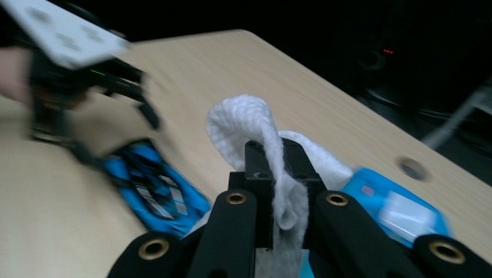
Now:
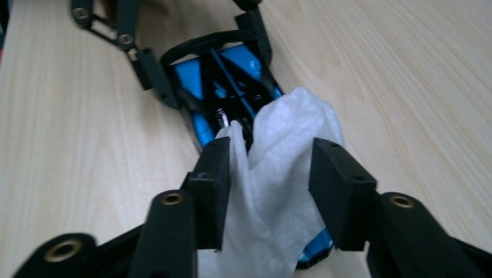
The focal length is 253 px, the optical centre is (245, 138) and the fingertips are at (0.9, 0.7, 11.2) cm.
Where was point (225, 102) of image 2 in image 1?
[143, 179]
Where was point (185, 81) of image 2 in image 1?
[113, 171]
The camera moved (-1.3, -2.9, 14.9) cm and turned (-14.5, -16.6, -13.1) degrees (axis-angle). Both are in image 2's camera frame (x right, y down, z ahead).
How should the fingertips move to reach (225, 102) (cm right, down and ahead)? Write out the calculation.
In image 1: (143, 179)
Lens distortion: small
Corrected for the turn = (143, 179) rotated by (14.5, 16.6, 13.1) degrees = (222, 100)
Parallax in x = 222 - 225 = -3 px, too small to triangulate
Depth ~ 15.0 cm
Right of the camera = (x - centre x) * depth / focal length = (225 - 245) * 15.0 / 253 = -1.2 cm
Down from the camera = (y - centre y) * depth / focal length = (102 - 138) * 15.0 / 253 = -2.1 cm
From the fingertips = (right, down, depth) - fingertips = (-1.2, -2.1, 15.0) - (0.9, 0.7, 11.2) = (-2.1, -2.8, 3.8) cm
Would closing now pinch that exact spot? no
